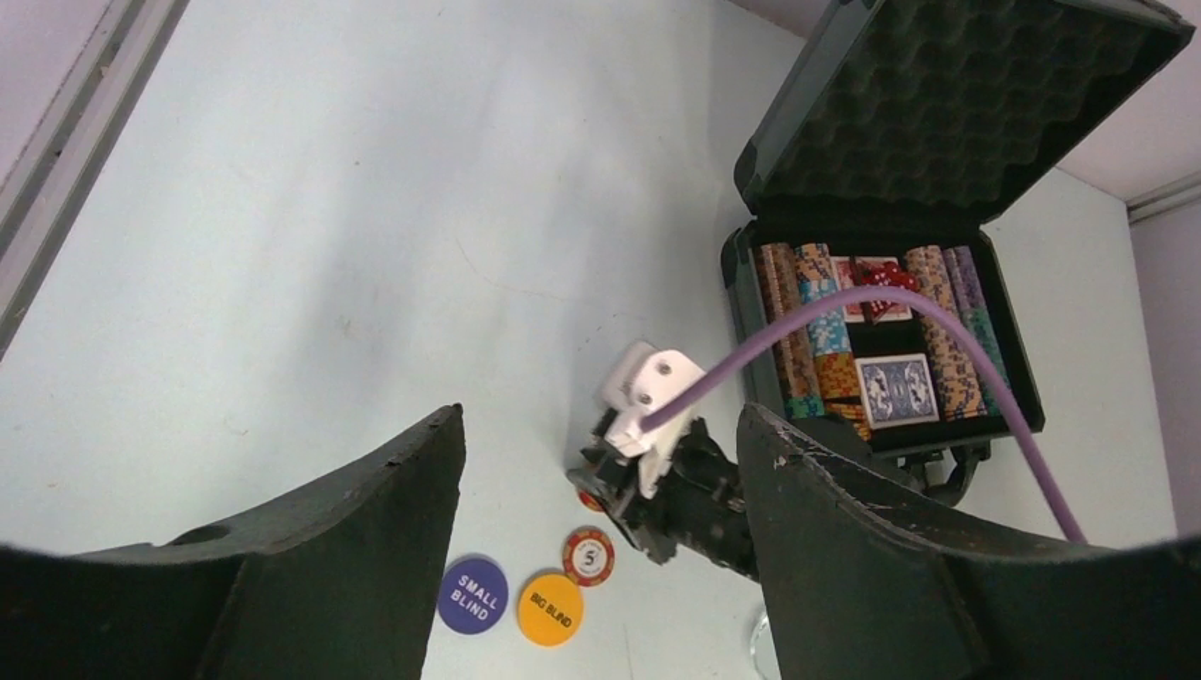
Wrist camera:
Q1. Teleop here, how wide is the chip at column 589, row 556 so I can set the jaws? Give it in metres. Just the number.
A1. 0.038

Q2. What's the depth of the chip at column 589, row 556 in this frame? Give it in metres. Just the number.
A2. 0.446

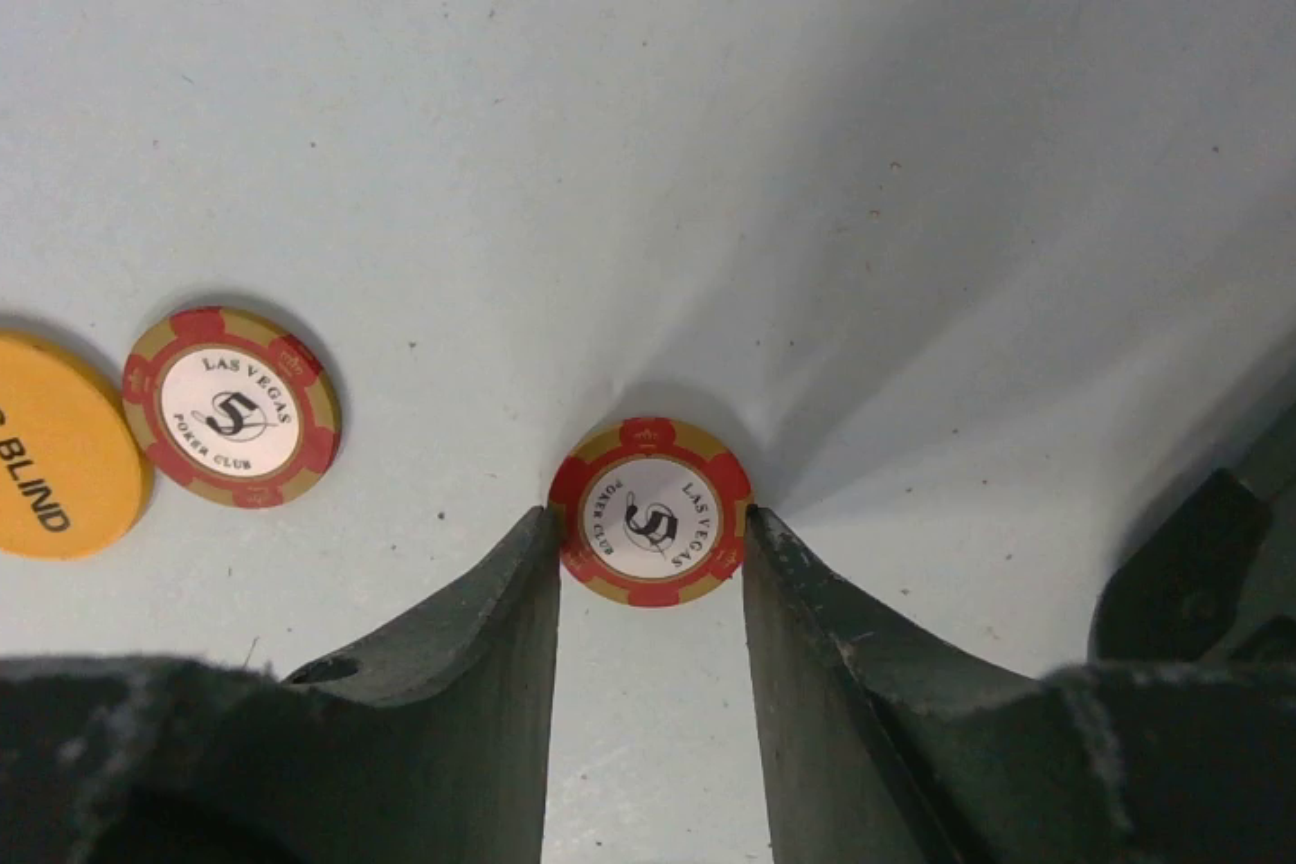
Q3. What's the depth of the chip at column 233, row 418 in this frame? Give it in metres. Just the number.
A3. 0.145

